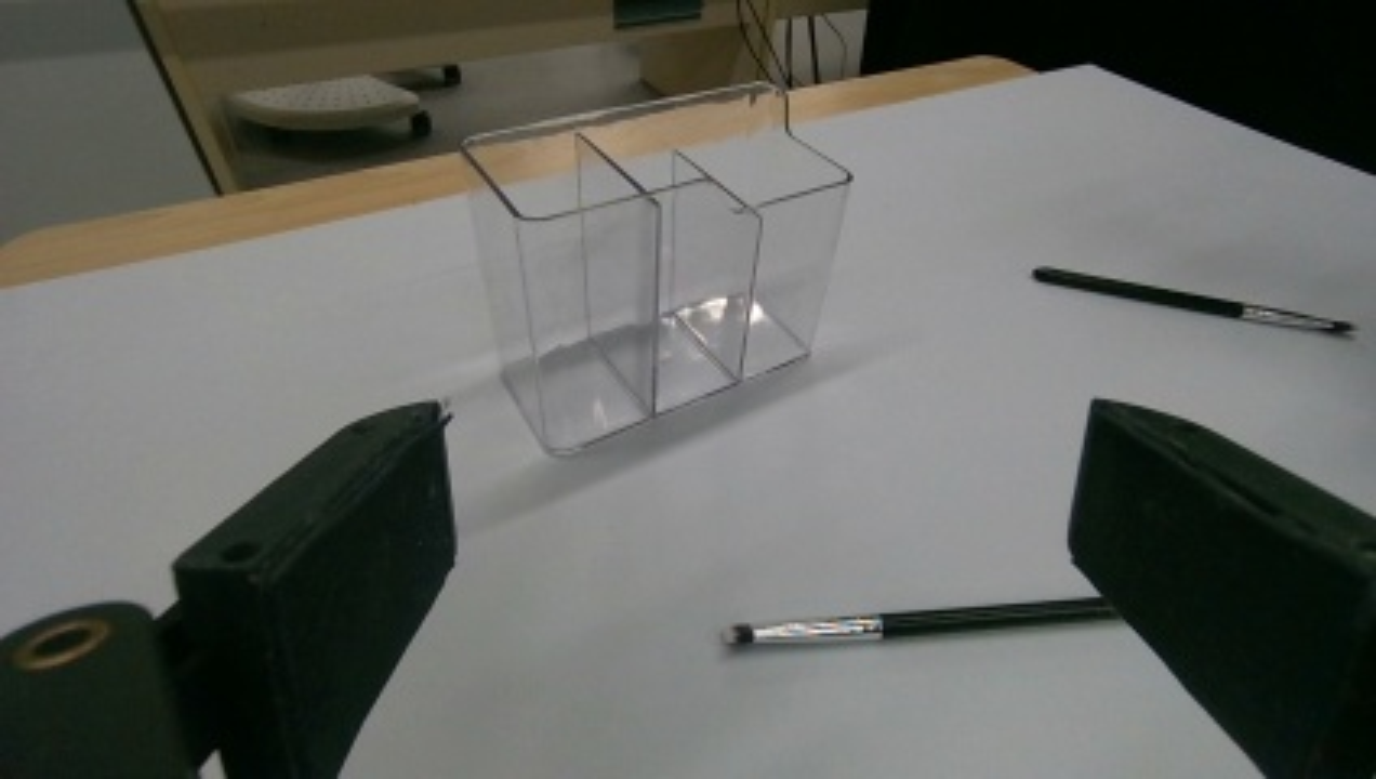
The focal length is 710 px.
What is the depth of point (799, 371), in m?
0.308
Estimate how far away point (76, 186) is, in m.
1.136
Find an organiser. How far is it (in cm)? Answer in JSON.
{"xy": [657, 271], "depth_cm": 22.7}
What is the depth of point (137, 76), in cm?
109.1
